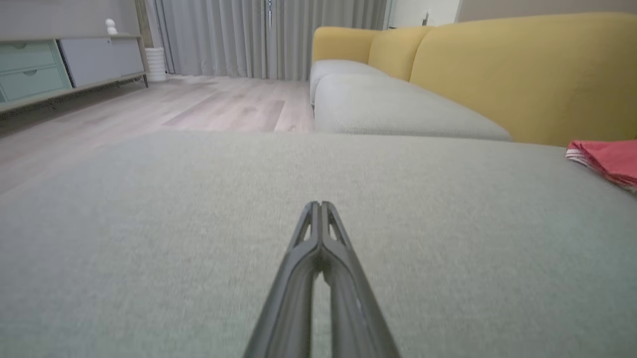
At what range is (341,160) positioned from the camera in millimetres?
342

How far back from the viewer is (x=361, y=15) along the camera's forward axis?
10.232ft

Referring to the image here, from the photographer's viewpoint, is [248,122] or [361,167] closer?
[361,167]

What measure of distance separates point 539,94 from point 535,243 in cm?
69.6

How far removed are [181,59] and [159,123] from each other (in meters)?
2.404

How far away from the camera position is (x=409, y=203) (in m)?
0.261

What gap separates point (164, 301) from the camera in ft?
0.534

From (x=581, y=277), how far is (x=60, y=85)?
99.01 inches

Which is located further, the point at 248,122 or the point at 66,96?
the point at 66,96

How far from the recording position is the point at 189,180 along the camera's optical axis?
281 millimetres

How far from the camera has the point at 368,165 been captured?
327 millimetres

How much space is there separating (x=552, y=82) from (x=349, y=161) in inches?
27.93

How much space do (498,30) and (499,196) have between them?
938mm

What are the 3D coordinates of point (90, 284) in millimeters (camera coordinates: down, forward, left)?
(69, 168, 165)

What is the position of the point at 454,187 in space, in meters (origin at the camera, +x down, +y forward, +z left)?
(-0.002, 0.291, -0.164)

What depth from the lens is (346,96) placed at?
89.1 centimetres

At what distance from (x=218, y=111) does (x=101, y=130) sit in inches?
29.86

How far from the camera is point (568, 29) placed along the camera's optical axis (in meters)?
0.602

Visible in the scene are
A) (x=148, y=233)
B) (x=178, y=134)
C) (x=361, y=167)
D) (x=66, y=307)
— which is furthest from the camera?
(x=178, y=134)

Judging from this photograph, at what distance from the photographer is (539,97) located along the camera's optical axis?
2.186 feet

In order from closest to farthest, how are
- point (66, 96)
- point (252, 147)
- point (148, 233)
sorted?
1. point (148, 233)
2. point (252, 147)
3. point (66, 96)

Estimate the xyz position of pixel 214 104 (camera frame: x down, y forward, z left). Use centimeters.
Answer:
(-72.2, 204.7, 88.5)
